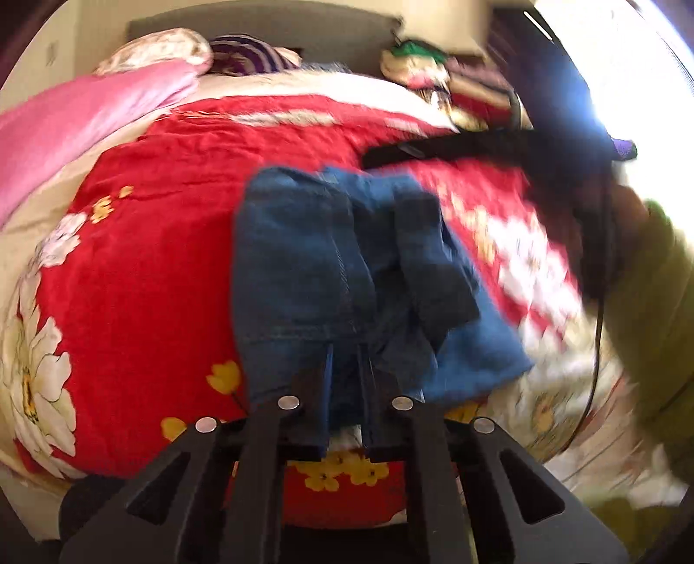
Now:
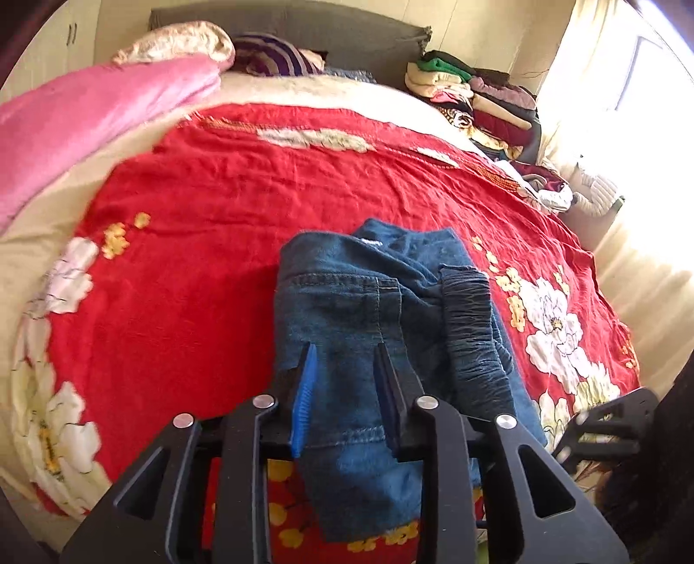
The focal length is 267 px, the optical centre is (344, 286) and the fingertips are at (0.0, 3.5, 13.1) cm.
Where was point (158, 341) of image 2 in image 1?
[135, 273]
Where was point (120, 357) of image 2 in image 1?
[99, 292]
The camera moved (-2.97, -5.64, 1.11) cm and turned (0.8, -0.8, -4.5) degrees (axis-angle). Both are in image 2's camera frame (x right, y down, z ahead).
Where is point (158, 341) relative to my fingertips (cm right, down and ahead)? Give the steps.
In image 1: (135, 273)
Lens distortion: too large to triangulate
Depth ≈ 14.6 cm
Right of the camera ≈ -12.5 cm
Down from the camera ≈ 3.7 cm
Offset = (right, down, depth) - fingertips = (-12.5, 3.7, 14.6) - (0.0, 3.5, 13.1) = (-12.5, 0.2, 1.5) cm
Would the fingertips close on that exact spot? no
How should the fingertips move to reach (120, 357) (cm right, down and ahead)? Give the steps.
In image 1: (99, 292)
Lens distortion: too large to triangulate
Depth ≈ 12.7 cm
Right of the camera ≈ -15.0 cm
Down from the camera ≈ 4.8 cm
Offset = (right, down, depth) - fingertips = (-15.0, 4.8, 12.7) - (0.0, 3.5, 13.1) = (-15.0, 1.3, -0.4) cm
Would the fingertips close on that exact spot? no
